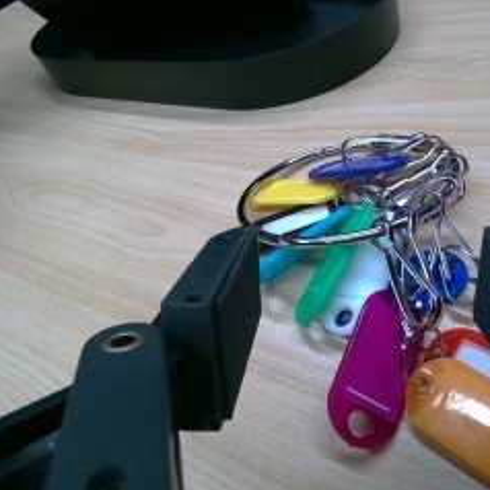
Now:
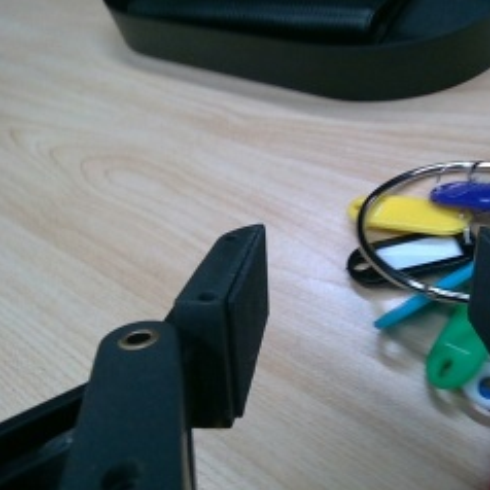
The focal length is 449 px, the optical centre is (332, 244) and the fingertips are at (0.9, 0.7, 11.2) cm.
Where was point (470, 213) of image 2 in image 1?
[339, 182]
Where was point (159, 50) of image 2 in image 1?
[87, 89]
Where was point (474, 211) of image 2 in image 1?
[341, 179]
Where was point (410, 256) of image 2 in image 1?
[290, 222]
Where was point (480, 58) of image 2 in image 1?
[364, 60]
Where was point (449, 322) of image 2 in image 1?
[317, 271]
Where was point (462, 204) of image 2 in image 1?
[332, 176]
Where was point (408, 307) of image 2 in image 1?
[280, 264]
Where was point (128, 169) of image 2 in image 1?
[53, 191]
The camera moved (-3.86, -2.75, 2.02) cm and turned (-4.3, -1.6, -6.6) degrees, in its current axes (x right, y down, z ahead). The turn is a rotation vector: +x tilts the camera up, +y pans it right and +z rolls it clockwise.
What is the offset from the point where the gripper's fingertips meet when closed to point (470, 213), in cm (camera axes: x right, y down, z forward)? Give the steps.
In image 1: (339, 182)
Lens distortion: small
Corrected for the turn = (339, 182) rotated by (4.3, 1.6, 6.6) degrees = (361, 149)
Shift in x = 361 - 470 = -109 px
Pixels from centre = 361 - 332 = 29 px
Depth = (focal length × move right - pixels from centre × move ahead) / shift = (449 × (-3.86) - 29 × 2.02) / (-109) = (-1733.14 - 58.58) / (-109) = -1791.72 / (-109) = 16.4 cm
Right of the camera = (x - centre x) × depth / focal length = (470 - 332) × 16.4 / 449 = 5.0 cm
Down from the camera = (y - centre y) × depth / focal length = (213 - 244) × 16.4 / 449 = -1.1 cm
Offset = (right, down, depth) - fingertips = (5.0, -1.1, 16.4) - (0.9, 0.7, 11.2) = (4.1, -1.8, 5.2) cm
Between the fingers? no
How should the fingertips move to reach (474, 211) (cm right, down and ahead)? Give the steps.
In image 1: (341, 179)
Lens distortion: small
Corrected for the turn = (341, 179) rotated by (4.3, 1.6, 6.6) degrees = (363, 146)
Shift in x = 363 - 474 = -111 px
Pixels from centre = 363 - 332 = 31 px
Depth = (focal length × move right - pixels from centre × move ahead) / shift = (449 × (-3.86) - 31 × 2.02) / (-111) = (-1733.14 - 62.62) / (-111) = -1795.76 / (-111) = 16.2 cm
Right of the camera = (x - centre x) × depth / focal length = (474 - 332) × 16.2 / 449 = 5.1 cm
Down from the camera = (y - centre y) × depth / focal length = (211 - 244) × 16.2 / 449 = -1.2 cm
Offset = (right, down, depth) - fingertips = (5.1, -1.2, 16.2) - (0.9, 0.7, 11.2) = (4.2, -1.9, 5.0) cm
Between the fingers? no
